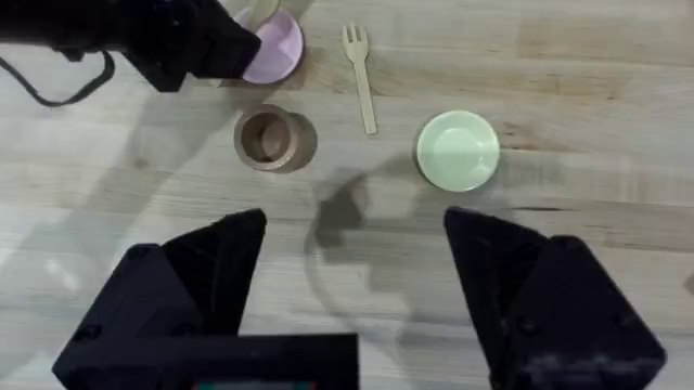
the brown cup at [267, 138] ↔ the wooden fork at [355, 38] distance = 0.133 m
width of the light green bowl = 0.079 m
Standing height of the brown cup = 0.059 m
